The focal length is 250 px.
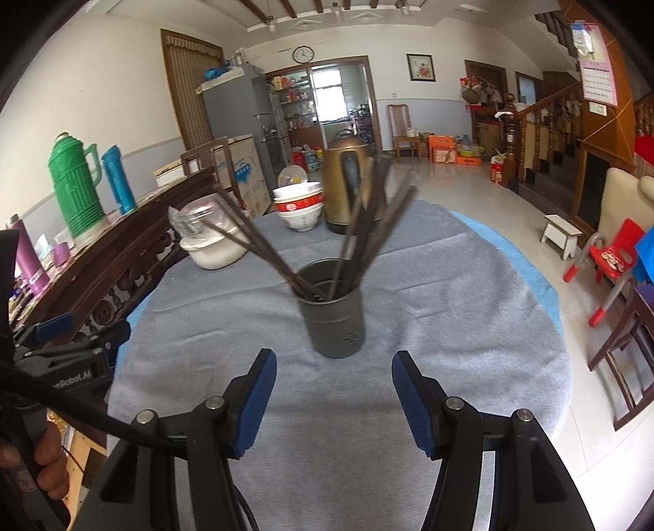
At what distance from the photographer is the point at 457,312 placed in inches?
13.15

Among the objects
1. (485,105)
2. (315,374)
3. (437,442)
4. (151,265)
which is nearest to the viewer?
(437,442)

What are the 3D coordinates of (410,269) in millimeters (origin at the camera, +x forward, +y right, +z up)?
(432, 143, 33)

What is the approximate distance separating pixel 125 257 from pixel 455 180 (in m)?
3.354

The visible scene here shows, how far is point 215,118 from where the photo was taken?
2.227 meters

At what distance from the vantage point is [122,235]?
1.513ft

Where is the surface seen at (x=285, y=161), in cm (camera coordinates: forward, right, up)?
(332.6, -66.4, 187.3)

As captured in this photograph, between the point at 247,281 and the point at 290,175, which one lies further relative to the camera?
the point at 290,175

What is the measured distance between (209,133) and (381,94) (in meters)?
3.019

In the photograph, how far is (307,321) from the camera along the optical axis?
0.288 meters

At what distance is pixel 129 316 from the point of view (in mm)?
461

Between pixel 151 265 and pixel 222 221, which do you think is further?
pixel 151 265

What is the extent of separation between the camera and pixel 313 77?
3.363 metres

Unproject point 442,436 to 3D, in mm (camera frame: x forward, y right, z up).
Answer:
(65, 36, -48)

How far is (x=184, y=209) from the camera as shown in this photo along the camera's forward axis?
496 millimetres

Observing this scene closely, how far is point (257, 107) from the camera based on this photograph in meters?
2.235

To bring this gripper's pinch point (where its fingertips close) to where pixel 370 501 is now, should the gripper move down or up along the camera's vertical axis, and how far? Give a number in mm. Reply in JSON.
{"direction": "down", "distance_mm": 164}

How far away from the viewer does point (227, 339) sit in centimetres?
37.2

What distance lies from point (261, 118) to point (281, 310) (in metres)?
2.905

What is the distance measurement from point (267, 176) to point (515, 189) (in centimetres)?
298.2

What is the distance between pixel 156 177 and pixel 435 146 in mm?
3898

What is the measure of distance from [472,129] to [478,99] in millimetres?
670

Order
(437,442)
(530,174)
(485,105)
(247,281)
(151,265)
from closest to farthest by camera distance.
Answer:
(437,442) → (247,281) → (151,265) → (530,174) → (485,105)

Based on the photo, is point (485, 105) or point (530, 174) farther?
point (485, 105)

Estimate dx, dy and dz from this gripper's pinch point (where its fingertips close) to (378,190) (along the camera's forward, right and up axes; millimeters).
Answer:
(44, 34, 109)

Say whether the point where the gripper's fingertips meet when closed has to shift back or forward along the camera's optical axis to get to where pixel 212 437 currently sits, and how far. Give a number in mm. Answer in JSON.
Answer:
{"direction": "back", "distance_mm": 68}

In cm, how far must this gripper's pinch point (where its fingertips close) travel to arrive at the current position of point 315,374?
18.6
